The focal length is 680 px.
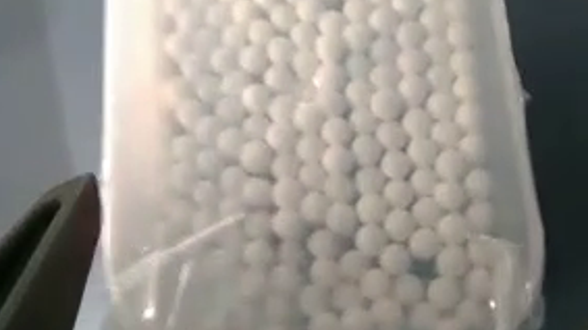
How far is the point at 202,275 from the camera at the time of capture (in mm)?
101

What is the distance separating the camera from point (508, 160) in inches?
3.96

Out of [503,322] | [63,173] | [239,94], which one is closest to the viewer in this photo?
[503,322]

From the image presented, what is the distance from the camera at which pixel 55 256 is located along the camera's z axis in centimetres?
10.6

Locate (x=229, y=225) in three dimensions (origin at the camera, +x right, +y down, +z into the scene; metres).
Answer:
(-0.010, 0.009, 0.103)

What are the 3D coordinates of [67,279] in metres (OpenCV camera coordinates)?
(-0.036, 0.019, 0.111)

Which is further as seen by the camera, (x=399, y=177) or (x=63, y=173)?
(x=63, y=173)

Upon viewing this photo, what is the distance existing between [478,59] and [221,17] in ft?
0.138

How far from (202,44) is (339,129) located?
0.028 meters

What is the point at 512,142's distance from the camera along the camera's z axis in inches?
4.00

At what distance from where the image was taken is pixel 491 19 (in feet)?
0.350

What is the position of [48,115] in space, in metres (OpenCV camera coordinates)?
(-0.072, -0.014, 0.205)

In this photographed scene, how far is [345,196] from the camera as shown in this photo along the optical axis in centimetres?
10.2

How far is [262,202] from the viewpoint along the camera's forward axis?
104 mm

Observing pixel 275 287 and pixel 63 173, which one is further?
pixel 63 173

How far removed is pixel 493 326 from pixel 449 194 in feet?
0.066

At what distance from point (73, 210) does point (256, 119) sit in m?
0.034

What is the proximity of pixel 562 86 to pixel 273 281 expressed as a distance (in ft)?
0.400

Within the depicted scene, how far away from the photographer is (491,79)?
0.343ft

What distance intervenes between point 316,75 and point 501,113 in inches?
1.14

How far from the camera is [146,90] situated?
11.5 centimetres

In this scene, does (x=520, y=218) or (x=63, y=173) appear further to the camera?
(x=63, y=173)

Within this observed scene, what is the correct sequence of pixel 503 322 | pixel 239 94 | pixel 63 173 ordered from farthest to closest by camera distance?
pixel 63 173
pixel 239 94
pixel 503 322
